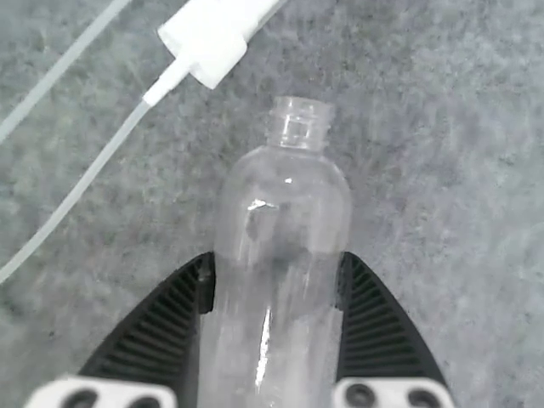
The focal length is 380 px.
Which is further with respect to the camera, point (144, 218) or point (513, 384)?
point (513, 384)

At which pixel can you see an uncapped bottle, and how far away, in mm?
(280, 221), 129 mm

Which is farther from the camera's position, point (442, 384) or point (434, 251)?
point (434, 251)

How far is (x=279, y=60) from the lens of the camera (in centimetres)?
14.2

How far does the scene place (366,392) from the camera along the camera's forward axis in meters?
0.077

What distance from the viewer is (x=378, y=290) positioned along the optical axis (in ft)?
0.372

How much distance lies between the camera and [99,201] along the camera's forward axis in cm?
13.4

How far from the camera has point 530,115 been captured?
0.173 m

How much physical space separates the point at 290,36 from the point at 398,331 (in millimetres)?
107

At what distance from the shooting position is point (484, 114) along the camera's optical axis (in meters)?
0.167

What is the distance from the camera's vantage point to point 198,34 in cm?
12.0

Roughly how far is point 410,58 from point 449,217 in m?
0.070

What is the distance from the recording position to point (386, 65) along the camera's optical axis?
15.3 cm

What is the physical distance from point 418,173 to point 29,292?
0.508 feet

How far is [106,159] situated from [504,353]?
199 mm

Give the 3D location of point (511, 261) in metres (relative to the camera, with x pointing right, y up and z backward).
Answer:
(0.109, -0.027, -0.181)

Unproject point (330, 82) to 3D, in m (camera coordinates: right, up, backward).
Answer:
(0.019, 0.048, -0.149)

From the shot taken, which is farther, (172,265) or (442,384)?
(172,265)
